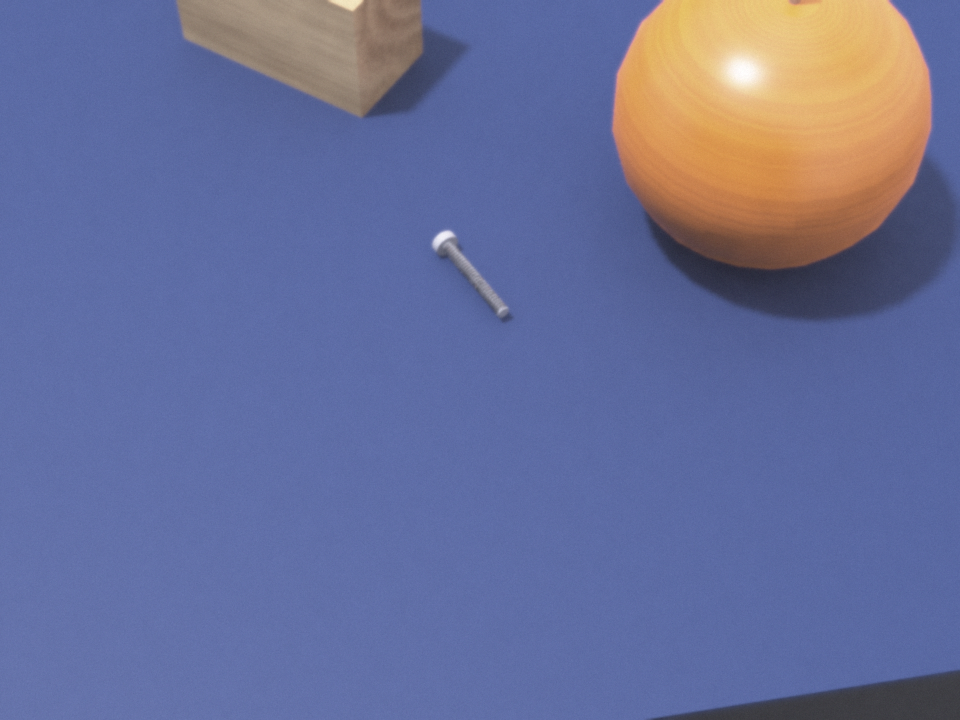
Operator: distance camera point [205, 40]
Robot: Close to 37.2 centimetres.
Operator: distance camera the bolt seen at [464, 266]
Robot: Close to 32.6 centimetres.
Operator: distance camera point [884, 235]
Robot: Close to 33.7 centimetres.
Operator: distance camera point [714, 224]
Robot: Close to 30.0 centimetres.
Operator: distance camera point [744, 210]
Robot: Close to 29.4 centimetres.
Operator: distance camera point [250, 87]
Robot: Close to 36.6 centimetres.
